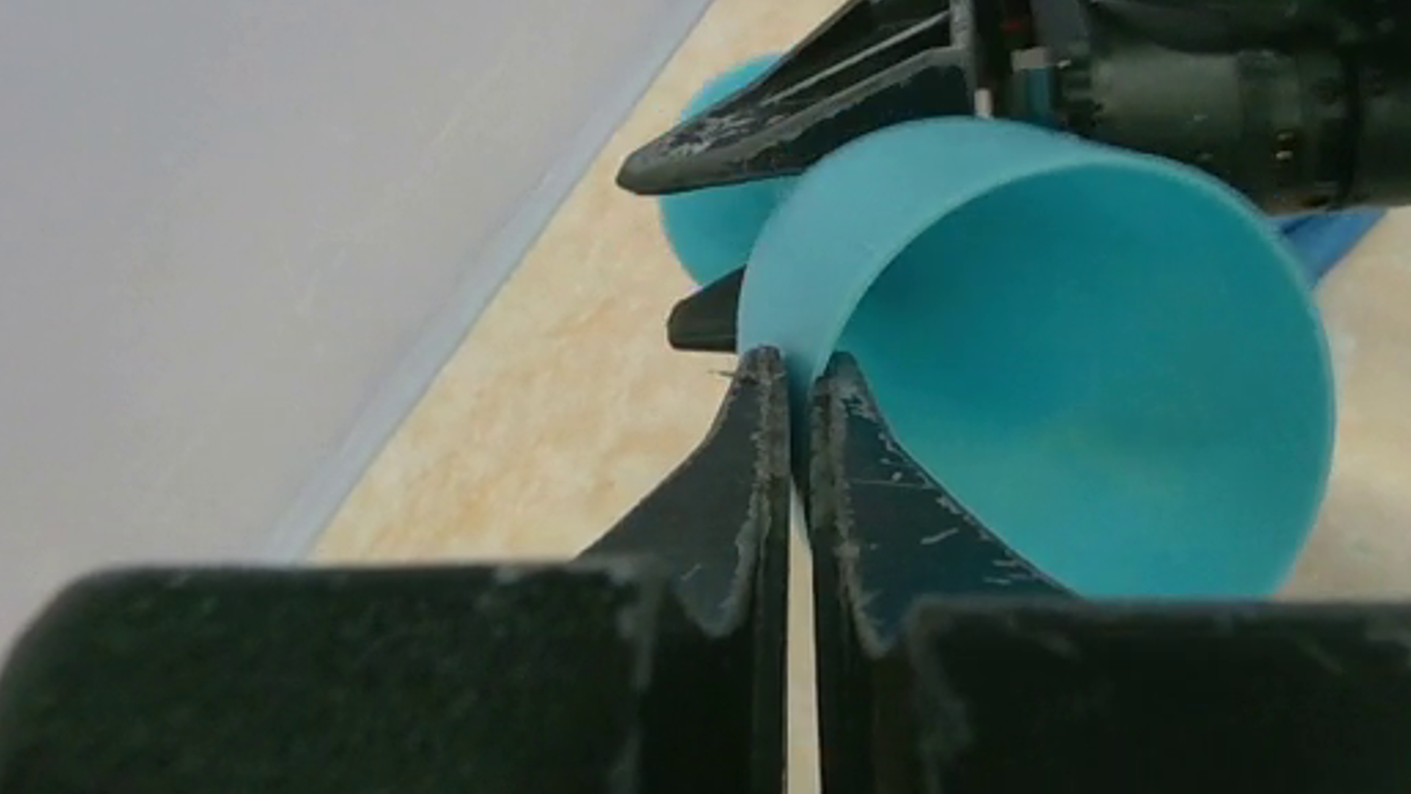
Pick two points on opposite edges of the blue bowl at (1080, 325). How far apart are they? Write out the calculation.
Physical size ≈ 9.0 cm
Edge pixels: (815, 168), (1318, 502)
Apparent size = sqrt((1318 - 815)^2 + (502 - 168)^2) = 604 px
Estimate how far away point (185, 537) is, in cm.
61.0
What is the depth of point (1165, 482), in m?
0.17
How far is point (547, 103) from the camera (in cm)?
70.6
